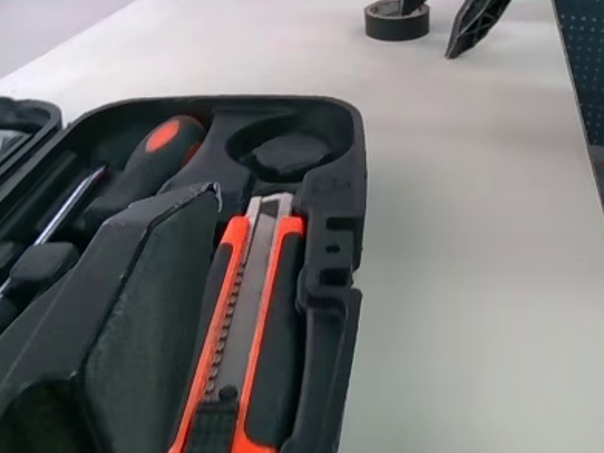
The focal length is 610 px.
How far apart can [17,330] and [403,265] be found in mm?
174

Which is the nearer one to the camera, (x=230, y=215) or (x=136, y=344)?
(x=136, y=344)

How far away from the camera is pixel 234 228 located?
228 millimetres

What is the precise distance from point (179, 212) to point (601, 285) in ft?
0.59

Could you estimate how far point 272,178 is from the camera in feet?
0.87

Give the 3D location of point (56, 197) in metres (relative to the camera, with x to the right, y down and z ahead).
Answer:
(-0.103, -0.013, 0.270)

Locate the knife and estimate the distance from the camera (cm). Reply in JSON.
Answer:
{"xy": [229, 421], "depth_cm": 16.4}

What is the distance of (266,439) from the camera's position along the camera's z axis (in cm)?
15.7

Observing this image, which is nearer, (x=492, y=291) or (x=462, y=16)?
(x=492, y=291)

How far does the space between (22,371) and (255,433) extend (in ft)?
0.34

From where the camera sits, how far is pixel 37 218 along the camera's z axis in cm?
25.6

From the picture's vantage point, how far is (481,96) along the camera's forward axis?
349 mm

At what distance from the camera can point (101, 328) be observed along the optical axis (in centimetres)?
6.6

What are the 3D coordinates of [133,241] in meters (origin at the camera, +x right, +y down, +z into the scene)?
(-0.020, 0.002, 0.077)

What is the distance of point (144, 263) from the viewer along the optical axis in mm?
76

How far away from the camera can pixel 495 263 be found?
228mm

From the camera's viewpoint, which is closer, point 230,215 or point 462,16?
point 230,215

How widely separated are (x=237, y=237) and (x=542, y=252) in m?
0.12
